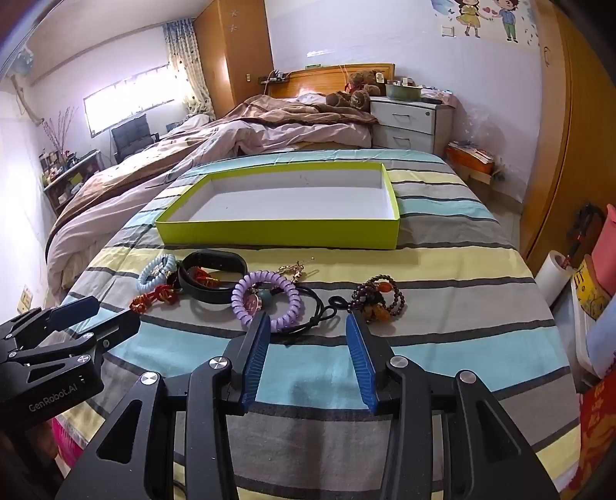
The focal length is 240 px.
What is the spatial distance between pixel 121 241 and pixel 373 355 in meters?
0.378

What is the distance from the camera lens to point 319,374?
135 mm

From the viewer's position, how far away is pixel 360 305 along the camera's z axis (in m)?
0.163

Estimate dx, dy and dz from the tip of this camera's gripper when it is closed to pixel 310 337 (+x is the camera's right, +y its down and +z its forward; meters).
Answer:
(0.002, 0.018, 0.028)

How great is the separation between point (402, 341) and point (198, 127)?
99.15 inches

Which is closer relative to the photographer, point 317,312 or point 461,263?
point 317,312

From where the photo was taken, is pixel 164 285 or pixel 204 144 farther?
pixel 204 144

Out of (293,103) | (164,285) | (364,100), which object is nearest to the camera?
(164,285)

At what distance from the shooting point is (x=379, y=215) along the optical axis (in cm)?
26.2

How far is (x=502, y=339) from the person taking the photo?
0.125 meters

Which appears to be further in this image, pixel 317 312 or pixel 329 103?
pixel 329 103

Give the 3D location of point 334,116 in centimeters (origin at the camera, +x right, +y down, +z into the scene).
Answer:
(15.4, -77.0, 111.5)

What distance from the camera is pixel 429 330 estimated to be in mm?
147

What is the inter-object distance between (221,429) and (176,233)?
253 mm

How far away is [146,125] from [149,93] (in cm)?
49.1

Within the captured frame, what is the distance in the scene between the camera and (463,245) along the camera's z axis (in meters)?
0.207

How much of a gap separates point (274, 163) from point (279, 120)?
75.9 cm

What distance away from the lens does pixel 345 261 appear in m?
0.212

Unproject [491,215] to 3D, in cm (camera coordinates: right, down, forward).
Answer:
(24.4, -5.6, 23.9)

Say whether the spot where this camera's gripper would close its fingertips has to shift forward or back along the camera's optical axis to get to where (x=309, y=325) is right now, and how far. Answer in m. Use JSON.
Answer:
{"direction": "forward", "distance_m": 0.030}

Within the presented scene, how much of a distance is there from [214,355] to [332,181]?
10.87 inches

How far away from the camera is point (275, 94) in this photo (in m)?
2.060

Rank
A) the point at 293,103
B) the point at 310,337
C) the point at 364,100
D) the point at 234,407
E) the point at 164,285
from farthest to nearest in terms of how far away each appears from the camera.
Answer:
the point at 293,103 > the point at 364,100 > the point at 164,285 > the point at 310,337 > the point at 234,407

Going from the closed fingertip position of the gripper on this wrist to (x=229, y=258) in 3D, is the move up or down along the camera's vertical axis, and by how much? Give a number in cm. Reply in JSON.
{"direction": "up", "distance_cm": 3.6}

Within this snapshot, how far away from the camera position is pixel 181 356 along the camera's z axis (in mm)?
151

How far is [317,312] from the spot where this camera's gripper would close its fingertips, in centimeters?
4.2

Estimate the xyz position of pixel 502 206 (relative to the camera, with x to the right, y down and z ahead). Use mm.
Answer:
(1325, -349, 1165)
